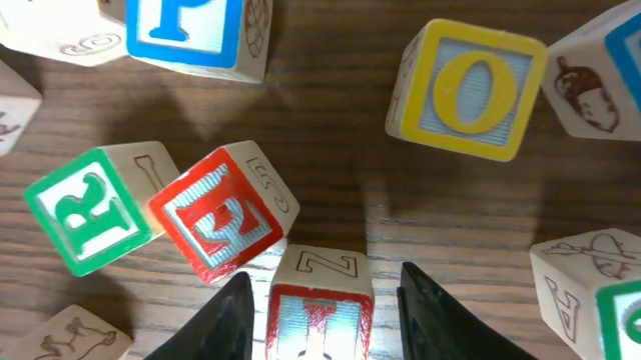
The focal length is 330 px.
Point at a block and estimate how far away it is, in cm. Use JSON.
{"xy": [471, 71], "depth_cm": 7.8}
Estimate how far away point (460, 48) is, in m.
0.078
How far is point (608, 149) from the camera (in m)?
0.107
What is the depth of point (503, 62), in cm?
7.7
